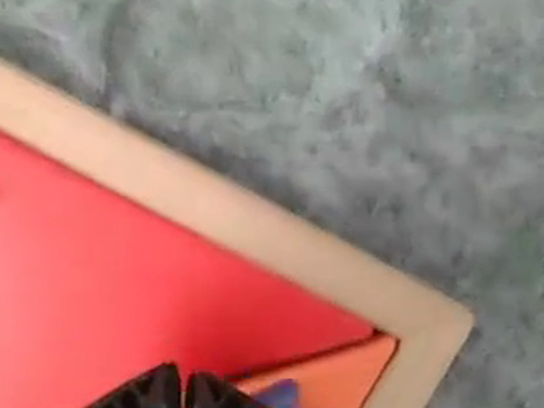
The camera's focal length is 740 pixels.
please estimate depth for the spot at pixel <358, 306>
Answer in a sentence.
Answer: Judging by eye, the spot at pixel <358, 306> is 0.13 m from the camera.
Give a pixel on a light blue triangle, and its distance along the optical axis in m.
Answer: I don't see any light blue triangle in this image.
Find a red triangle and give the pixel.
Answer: <95, 276>
